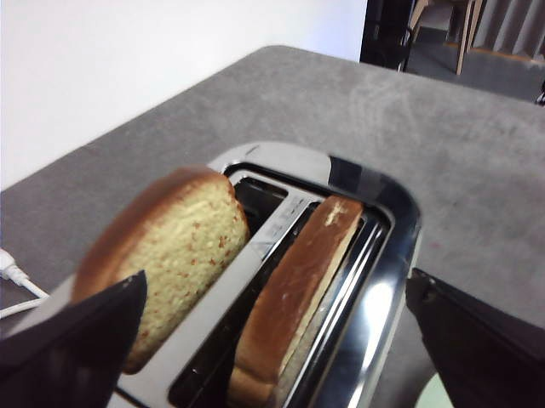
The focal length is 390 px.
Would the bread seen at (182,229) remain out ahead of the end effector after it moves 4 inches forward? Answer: no
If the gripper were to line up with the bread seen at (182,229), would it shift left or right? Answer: left
